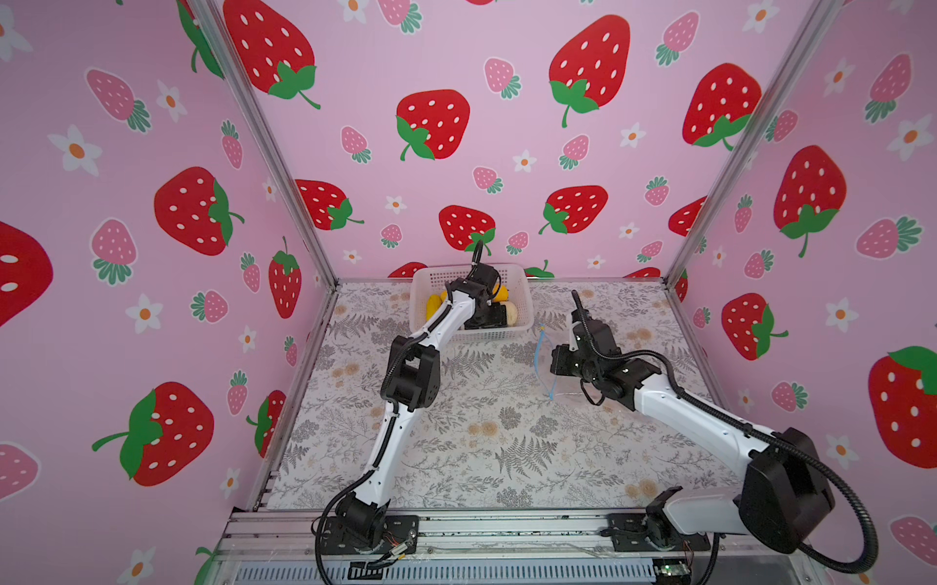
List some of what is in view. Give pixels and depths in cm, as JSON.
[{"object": "aluminium base rail frame", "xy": [258, 547], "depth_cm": 74.4}]
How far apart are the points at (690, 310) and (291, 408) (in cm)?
126.3
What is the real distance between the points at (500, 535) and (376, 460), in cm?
33.2
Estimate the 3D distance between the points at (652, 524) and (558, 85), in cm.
94.4
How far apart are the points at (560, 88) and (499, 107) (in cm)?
14.5
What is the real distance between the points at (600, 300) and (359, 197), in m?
0.819
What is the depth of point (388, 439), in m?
0.664
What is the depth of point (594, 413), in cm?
93.6
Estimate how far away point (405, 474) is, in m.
0.839
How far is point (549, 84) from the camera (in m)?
0.819
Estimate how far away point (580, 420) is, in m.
0.922
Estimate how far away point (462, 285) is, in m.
0.810
